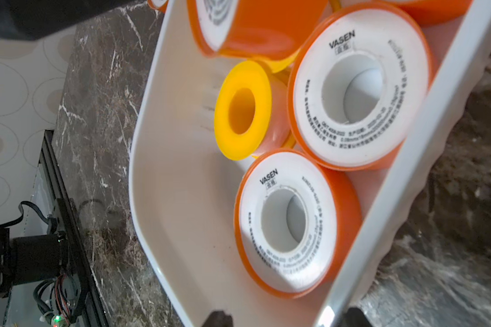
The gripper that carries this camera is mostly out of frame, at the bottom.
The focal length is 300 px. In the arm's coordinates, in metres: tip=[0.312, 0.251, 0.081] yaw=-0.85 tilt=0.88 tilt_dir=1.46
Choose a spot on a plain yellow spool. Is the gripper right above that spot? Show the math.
Plain yellow spool: at (243, 125)
Spot straight below the gripper: (375, 280)
Error right in the image: about -0.078 m
Error up in the image: about 0.081 m
Image right, in the arm's axes = (cos(yaw), sin(yaw)) = (cos(-0.85), sin(-0.85)) = (0.660, -0.751)
Image up, in the arm's axes = (-sin(yaw), cos(yaw)) = (0.751, 0.660)
Move = error right * image right + error up * image up = -0.078 * (0.660, -0.751) + 0.081 * (0.751, 0.660) = (0.009, 0.112) m
New position = tip + move = (0.312, 0.251) + (0.009, 0.112) = (0.321, 0.363) m
Length of the move = sqrt(0.009^2 + 0.112^2) = 0.112 m
Lined up (within 0.02 m)? 0.112 >= 0.02, so no
